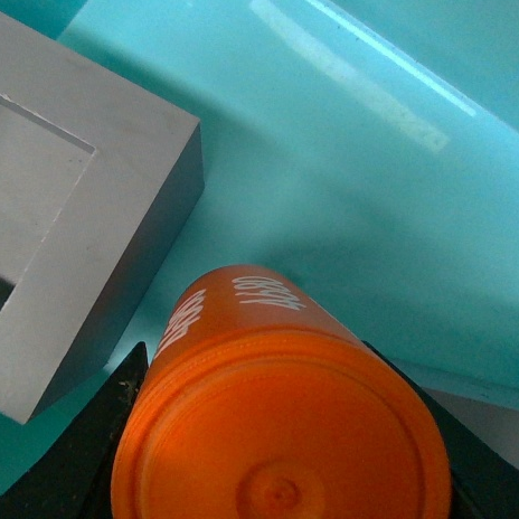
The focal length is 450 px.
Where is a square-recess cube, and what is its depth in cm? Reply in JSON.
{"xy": [22, 186], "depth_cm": 12.5}
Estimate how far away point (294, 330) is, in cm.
5.9
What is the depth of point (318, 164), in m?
0.192
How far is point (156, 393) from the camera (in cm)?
6.0
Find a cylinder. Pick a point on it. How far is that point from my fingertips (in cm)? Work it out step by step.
Where the fingertips would meet: at (239, 356), depth ~ 10.0 cm
Cylinder: at (269, 415), depth ~ 5.8 cm
Ahead = object depth - fingertip depth = 5.8 - 10.0 = -4.2 cm
Right of the fingertips ~ 0.1 cm
Down from the fingertips ~ -0.2 cm
Distance = sqrt(ahead**2 + right**2 + down**2) = sqrt((-4.2)**2 + 0.1**2 + (-0.2)**2) = 4.2 cm
